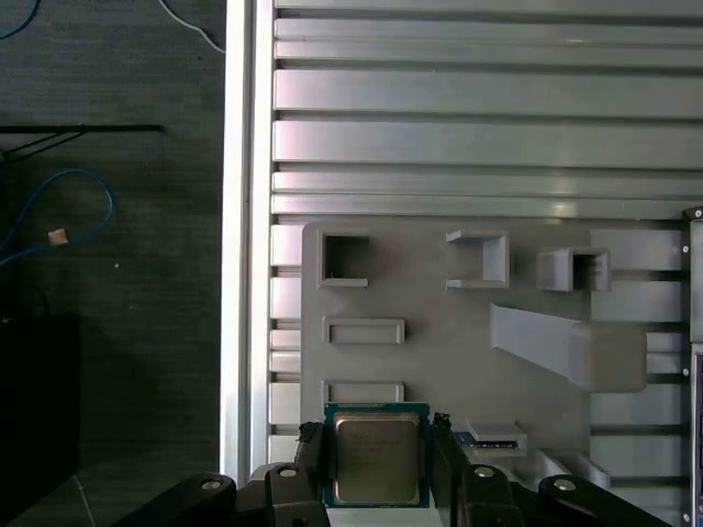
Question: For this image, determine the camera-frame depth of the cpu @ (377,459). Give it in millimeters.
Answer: 148mm

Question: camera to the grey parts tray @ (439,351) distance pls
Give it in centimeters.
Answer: 32.3cm

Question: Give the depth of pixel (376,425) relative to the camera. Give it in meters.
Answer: 0.148m

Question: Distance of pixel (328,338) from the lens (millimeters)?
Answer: 310mm

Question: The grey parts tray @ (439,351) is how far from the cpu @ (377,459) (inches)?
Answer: 7.2in

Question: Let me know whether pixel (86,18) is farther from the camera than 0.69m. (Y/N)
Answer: Y

